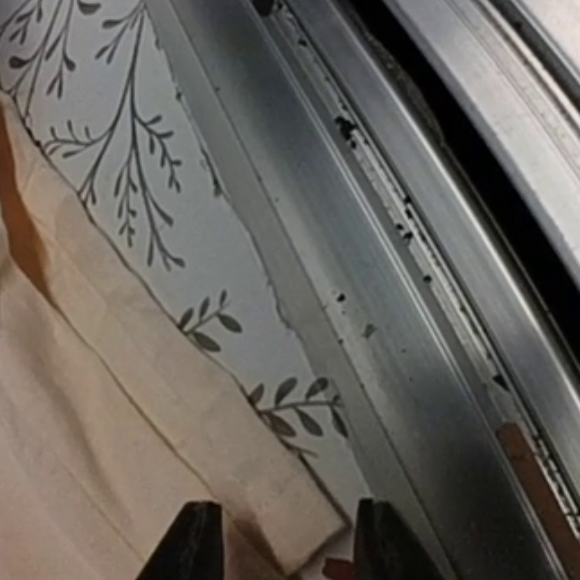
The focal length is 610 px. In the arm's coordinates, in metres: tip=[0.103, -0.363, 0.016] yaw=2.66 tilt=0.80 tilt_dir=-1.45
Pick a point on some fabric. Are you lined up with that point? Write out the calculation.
Fabric: at (24, 419)
Where the gripper would land if it went straight down: (311, 517)
Offset right in the image ~ -0.074 m
Offset up in the image ~ 0.011 m
Image right, in the arm's axes = (cos(yaw), sin(yaw)) = (cos(2.66), sin(2.66)) = (-0.886, 0.463)
Image up, in the arm's axes = (-sin(yaw), cos(yaw)) = (-0.463, -0.886)
Move = offset right * image right + offset up * image up = -0.074 * (-0.886, 0.463) + 0.011 * (-0.463, -0.886) = (0.060, -0.044) m
Goal = tip + move = (0.103, -0.363) + (0.060, -0.044) = (0.163, -0.407) m
Distance to move = sqrt(0.060**2 + (-0.044)**2) = 0.074 m
Lined up (within 0.02 m)? 0.074 >= 0.02, so no
